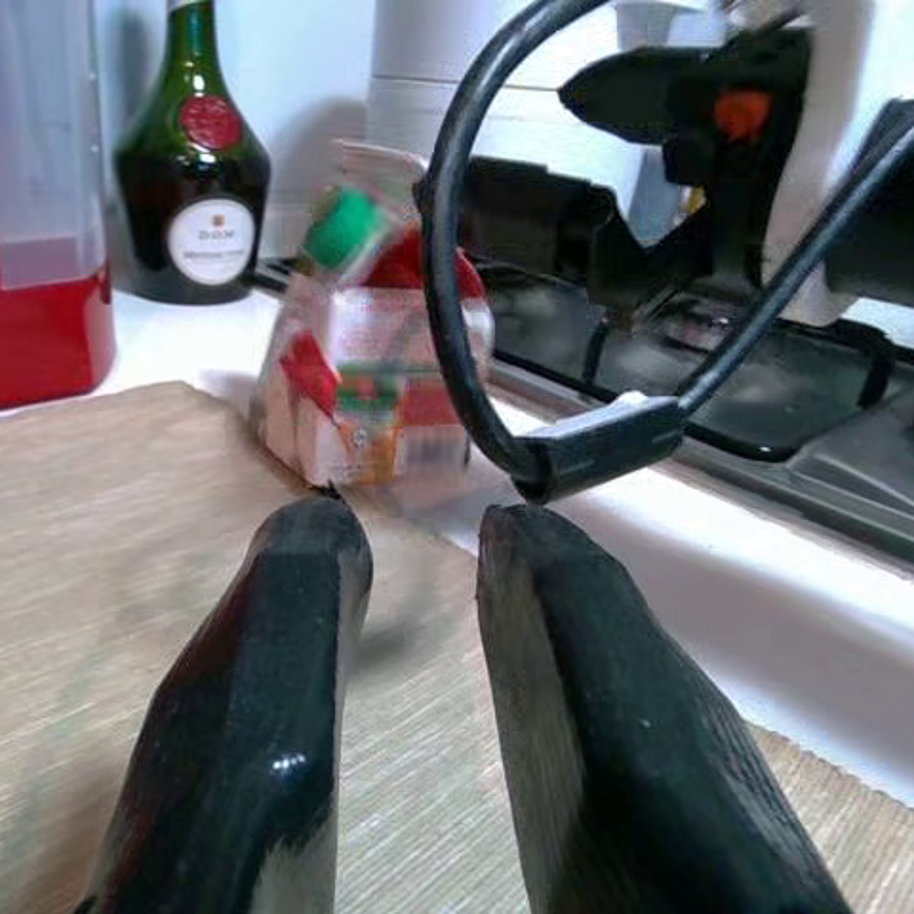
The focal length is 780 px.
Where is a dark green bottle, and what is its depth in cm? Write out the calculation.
Position in the image: (193, 166)
Edges: (117, 152), (265, 152)
Apparent span = 265 - 117 = 148 px
True span ≈ 9.2 cm
Depth = focal length · true span / apparent span = 780 · 9.2 / 148 = 48.5 cm
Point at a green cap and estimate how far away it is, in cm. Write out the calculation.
Position in the image: (345, 229)
Edges: (311, 258), (371, 199)
Apparent span = √((371 - 311)² + (258 - 199)²) = 84 px
True span ≈ 2.9 cm
Depth = focal length · true span / apparent span = 780 · 2.9 / 84 = 26.9 cm
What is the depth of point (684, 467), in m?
0.32
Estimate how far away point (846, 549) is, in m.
0.27
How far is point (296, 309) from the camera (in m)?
0.29
